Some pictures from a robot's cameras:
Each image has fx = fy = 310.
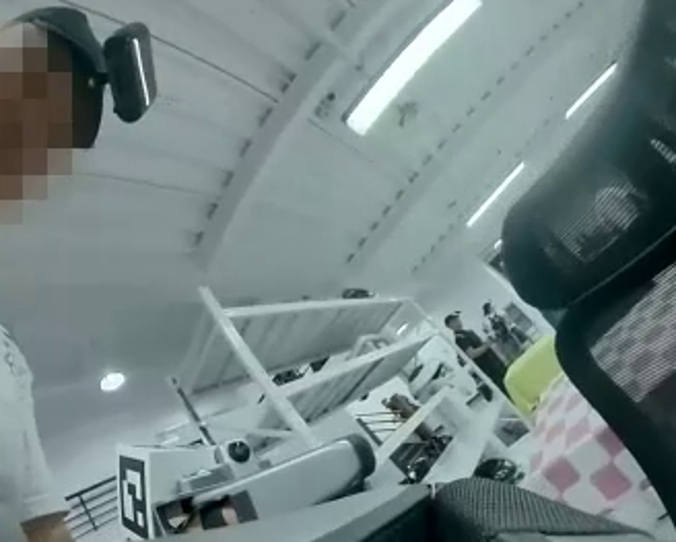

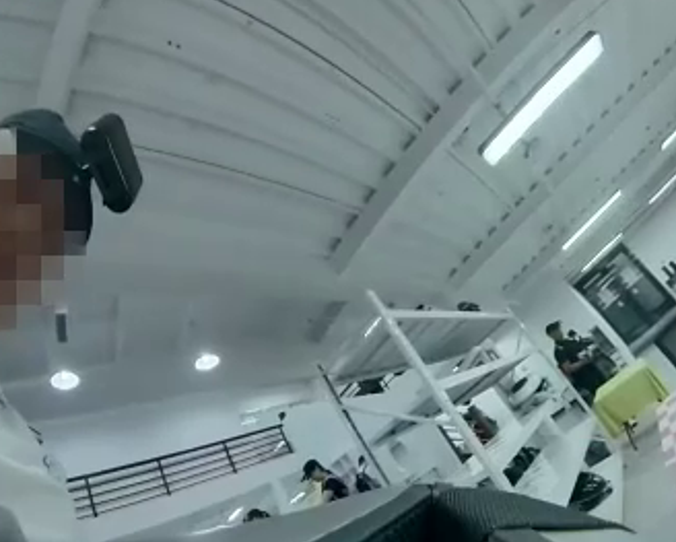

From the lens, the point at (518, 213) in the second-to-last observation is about 33 centimeters away.
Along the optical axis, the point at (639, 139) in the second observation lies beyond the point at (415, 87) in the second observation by 137 centimeters.
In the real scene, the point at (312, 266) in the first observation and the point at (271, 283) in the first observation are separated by 51 centimeters, point to point.
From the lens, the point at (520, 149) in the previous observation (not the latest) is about 446 centimeters away.
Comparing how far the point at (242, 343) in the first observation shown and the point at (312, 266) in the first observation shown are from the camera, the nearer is the point at (242, 343) in the first observation shown.
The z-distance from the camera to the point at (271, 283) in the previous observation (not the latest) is 330 centimeters.
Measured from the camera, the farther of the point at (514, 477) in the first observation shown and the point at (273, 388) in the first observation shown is the point at (514, 477) in the first observation shown.
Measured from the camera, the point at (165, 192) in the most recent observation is 172 centimeters away.
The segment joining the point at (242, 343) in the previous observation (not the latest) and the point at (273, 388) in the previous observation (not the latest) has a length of 24 centimeters.
